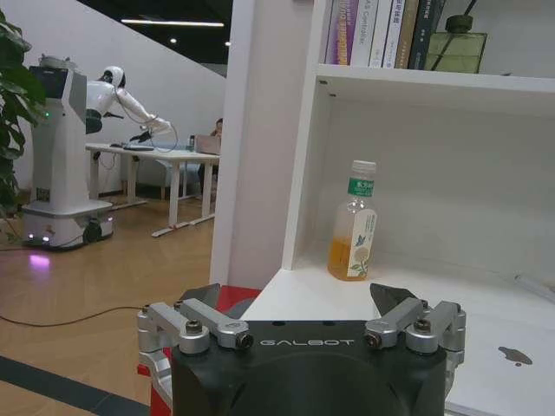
**Question:** Say which is nearer to the lens: point (473,341) or point (215,36).
**Answer:** Should be point (473,341).

**Question:** Guess how far point (196,256) is from the lens. Use metres.
**Answer:** I'd estimate 2.71 m.

**Question:** Point (113,259) is how far from the camera in metres?
**Answer:** About 2.46 m.

**Question:** How far into the scene is point (356,27), counting from the camera in metres?
**Answer:** 0.56 m, roughly.

